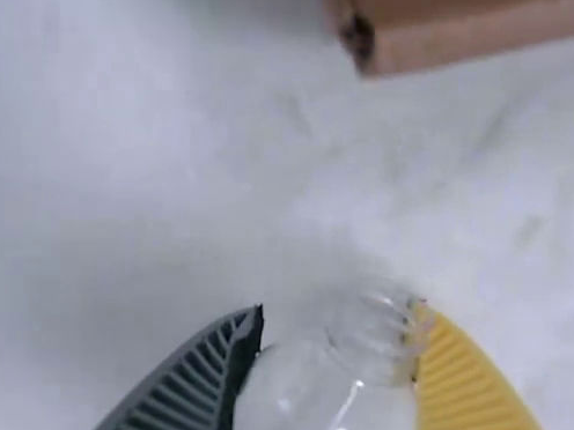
**Tell me which of point (142, 363) and point (446, 82) is more distant from the lens.**
point (142, 363)

**Tell me which of point (550, 188) and point (79, 310) is more distant from the lens.**
point (79, 310)

